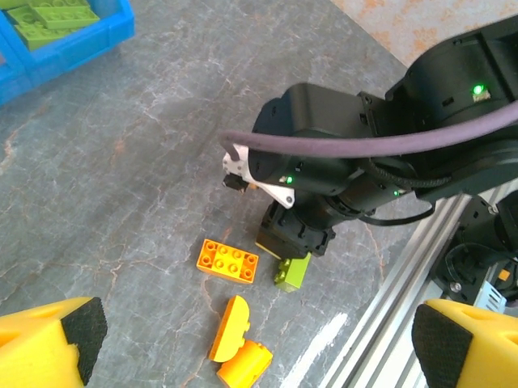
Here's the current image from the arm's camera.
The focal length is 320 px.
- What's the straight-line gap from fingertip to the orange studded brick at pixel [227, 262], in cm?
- Looks like 25.9 cm.
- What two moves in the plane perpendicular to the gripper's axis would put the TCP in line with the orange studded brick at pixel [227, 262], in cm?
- Go 3.4 cm left and 14.6 cm down.
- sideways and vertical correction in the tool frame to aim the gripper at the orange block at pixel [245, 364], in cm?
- The gripper should go 1.2 cm left and 20.1 cm down.
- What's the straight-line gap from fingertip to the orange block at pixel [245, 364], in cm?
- Looks like 23.8 cm.
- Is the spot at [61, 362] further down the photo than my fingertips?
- Yes.
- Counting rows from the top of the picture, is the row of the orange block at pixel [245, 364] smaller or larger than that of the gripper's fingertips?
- The row number is larger for the orange block at pixel [245, 364].
